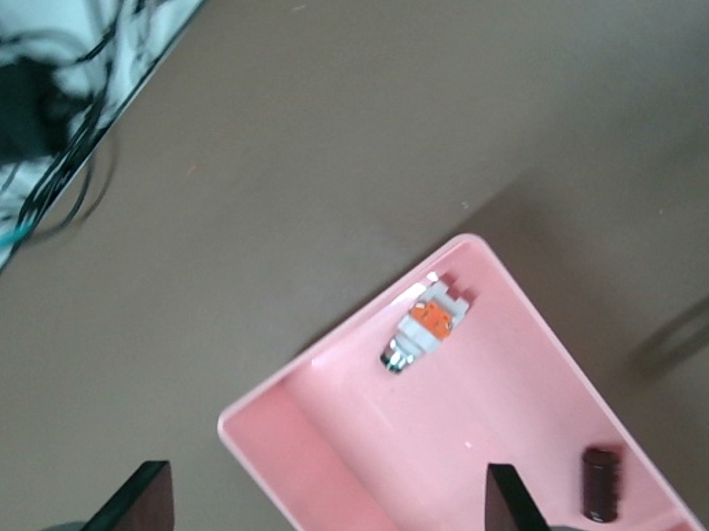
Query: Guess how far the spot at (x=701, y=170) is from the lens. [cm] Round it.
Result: Its depth is about 39 cm.
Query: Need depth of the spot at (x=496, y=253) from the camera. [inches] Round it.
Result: 17 in or so.
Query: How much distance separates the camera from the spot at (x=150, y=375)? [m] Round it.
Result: Maybe 0.52 m.
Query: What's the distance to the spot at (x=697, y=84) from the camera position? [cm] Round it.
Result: About 38 cm from the camera.
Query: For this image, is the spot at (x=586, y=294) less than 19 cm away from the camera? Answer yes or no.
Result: no
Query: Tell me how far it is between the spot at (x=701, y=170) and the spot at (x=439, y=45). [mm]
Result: 216 mm or so.
